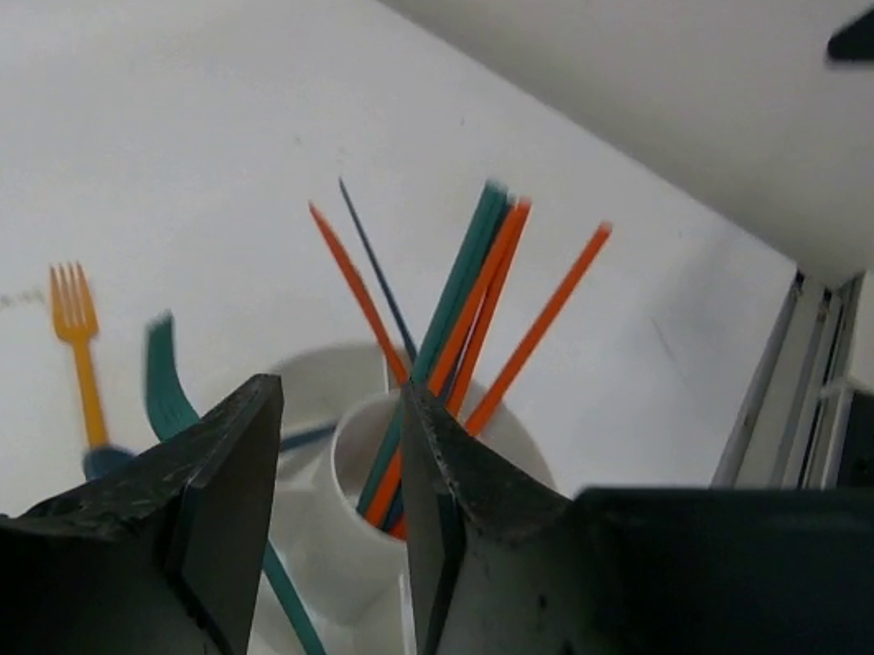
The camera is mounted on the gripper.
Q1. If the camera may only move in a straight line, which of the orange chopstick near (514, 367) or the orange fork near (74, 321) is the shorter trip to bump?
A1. The orange chopstick.

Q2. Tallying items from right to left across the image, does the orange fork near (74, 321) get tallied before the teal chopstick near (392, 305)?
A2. No.

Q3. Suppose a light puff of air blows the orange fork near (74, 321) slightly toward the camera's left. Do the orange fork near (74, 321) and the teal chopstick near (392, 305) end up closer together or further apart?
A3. Further apart.

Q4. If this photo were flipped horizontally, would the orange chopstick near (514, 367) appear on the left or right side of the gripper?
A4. Left.

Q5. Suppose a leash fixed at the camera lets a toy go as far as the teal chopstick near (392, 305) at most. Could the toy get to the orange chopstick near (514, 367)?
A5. Yes.

